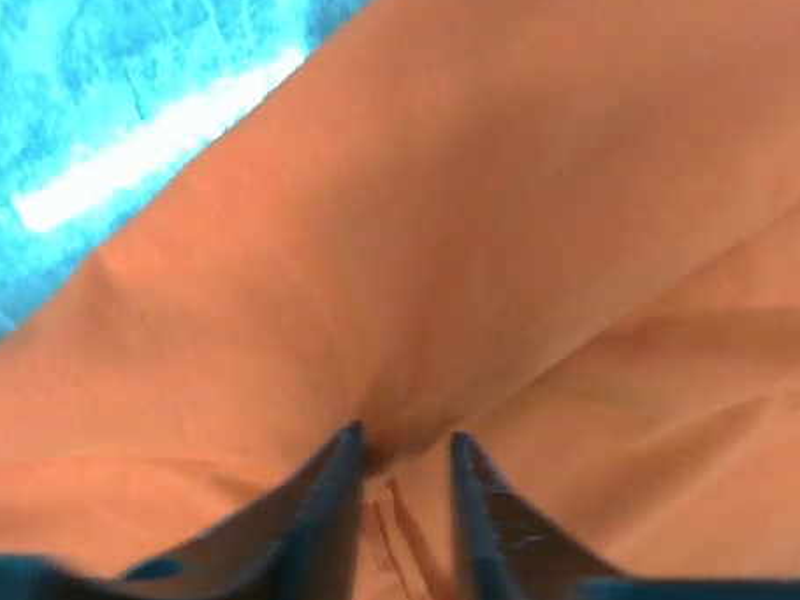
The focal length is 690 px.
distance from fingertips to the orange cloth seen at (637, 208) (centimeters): 7.3
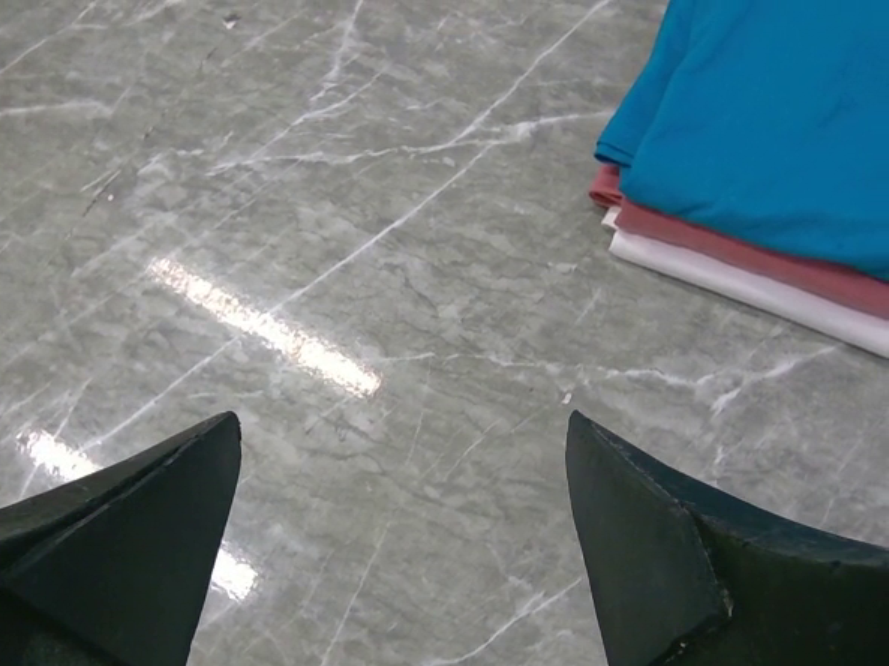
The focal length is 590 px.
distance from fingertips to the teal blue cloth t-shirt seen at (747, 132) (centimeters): 27.7
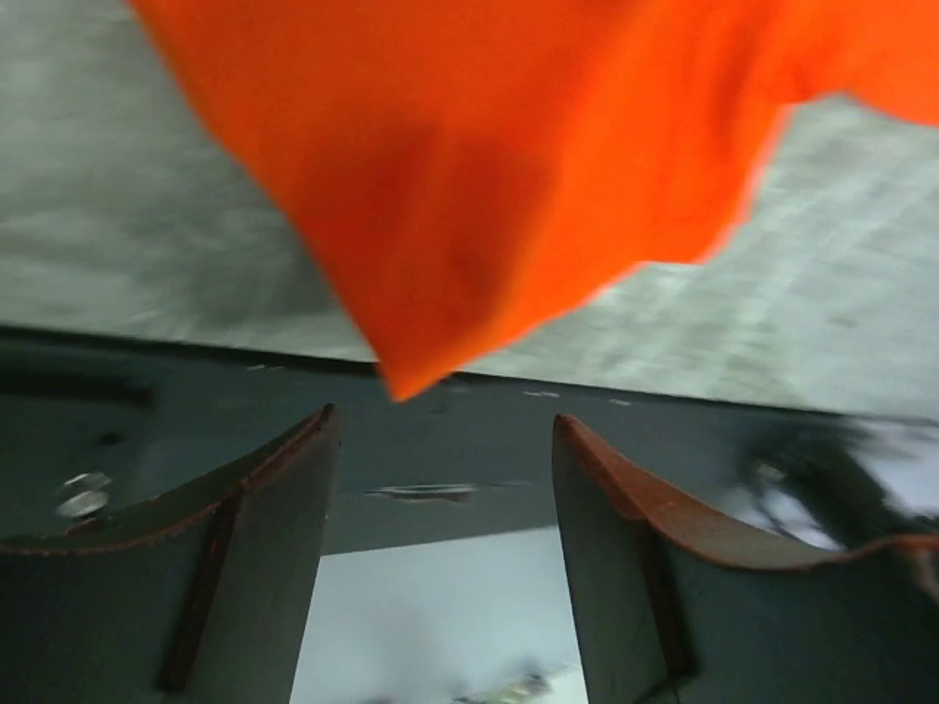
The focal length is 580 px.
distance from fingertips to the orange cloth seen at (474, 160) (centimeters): 7.0
